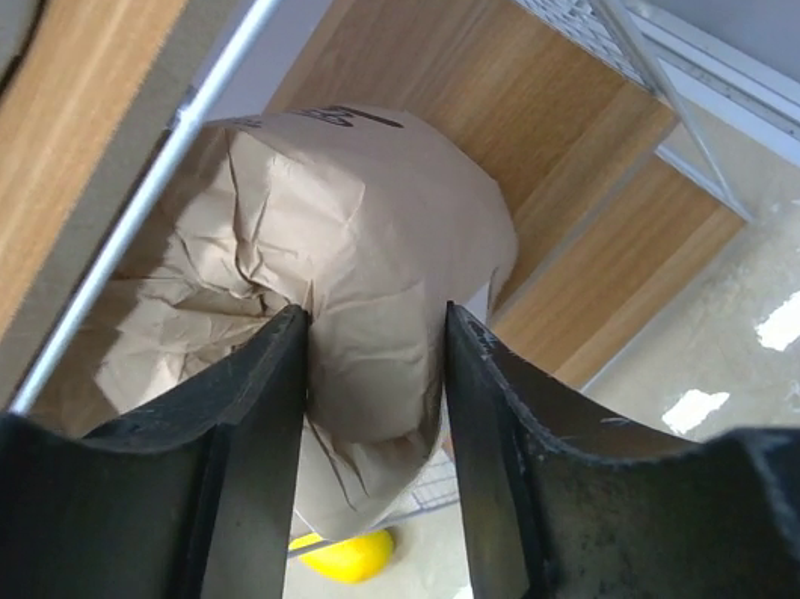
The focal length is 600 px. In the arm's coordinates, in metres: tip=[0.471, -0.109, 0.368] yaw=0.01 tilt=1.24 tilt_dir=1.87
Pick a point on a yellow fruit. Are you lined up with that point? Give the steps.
Yellow fruit: at (353, 560)
Where the gripper would land if lowered straight down: (374, 317)
Offset right in the image ≈ -0.276 m
Offset up in the image ≈ -0.152 m
Image right, in the arm's axes = (cos(yaw), sin(yaw)) = (cos(0.01), sin(0.01)) = (1.000, 0.010)
Image up, in the arm's axes = (-sin(yaw), cos(yaw)) = (-0.010, 1.000)
Move = offset right * image right + offset up * image up = -0.276 * (1.000, 0.010) + (-0.152) * (-0.010, 1.000) = (-0.274, -0.155) m
Target = tip + move = (0.471, -0.109) + (-0.274, -0.155) = (0.197, -0.264) m
Distance to move = sqrt((-0.274)^2 + (-0.155)^2) = 0.315 m
Lined up (within 0.02 m)? 0.315 >= 0.02, so no
